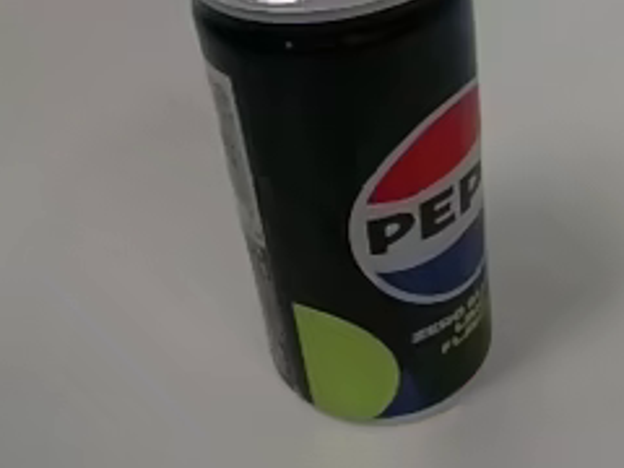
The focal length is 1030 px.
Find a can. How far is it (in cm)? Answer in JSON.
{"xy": [341, 66], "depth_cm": 17.2}
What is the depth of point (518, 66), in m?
0.331
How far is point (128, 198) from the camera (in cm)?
29.9
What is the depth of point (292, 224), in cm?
19.3
